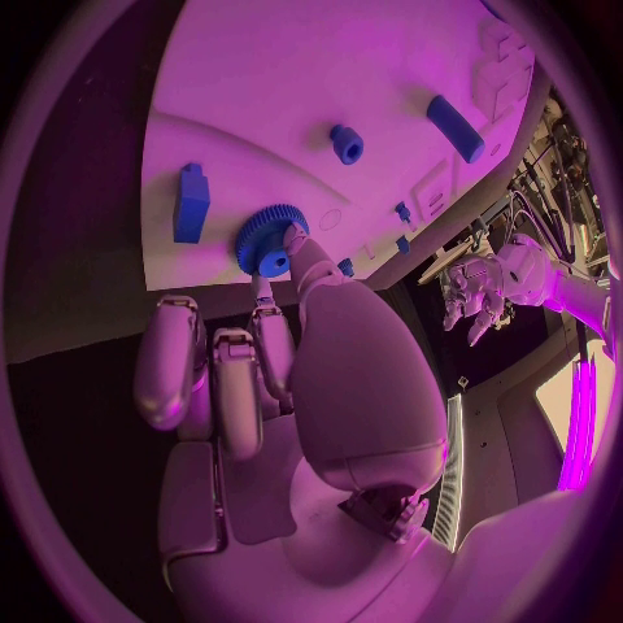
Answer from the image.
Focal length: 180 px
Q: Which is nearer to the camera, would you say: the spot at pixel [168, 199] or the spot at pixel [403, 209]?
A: The closer one is the spot at pixel [168, 199].
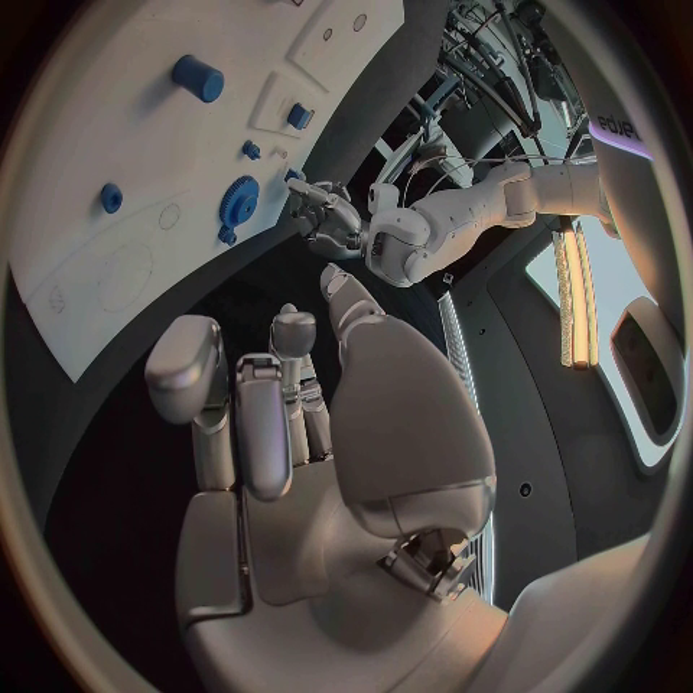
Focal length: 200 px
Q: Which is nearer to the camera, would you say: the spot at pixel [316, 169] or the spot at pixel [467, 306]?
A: The closer one is the spot at pixel [316, 169].
